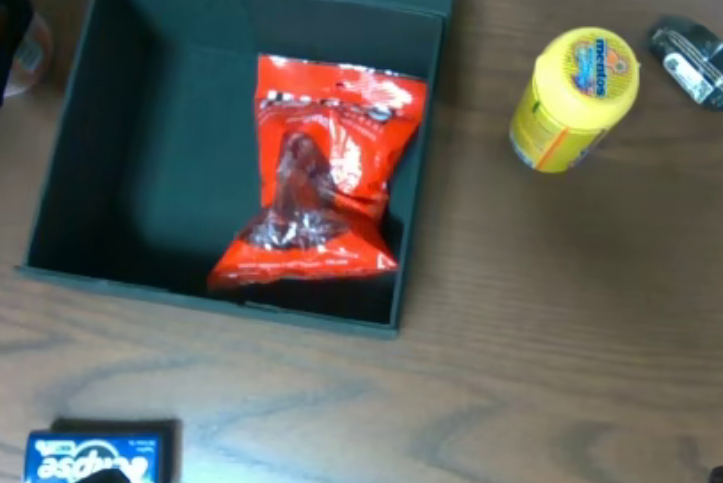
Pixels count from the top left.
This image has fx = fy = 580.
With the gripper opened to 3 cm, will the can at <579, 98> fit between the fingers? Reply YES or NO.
NO
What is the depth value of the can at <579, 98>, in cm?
About 30.7 cm from the camera.
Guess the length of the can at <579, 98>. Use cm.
Roughly 9.1 cm at its longest.
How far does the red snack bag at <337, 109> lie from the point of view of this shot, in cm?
35.0 cm or so.
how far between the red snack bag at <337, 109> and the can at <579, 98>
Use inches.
Somewhere around 5.6 in.
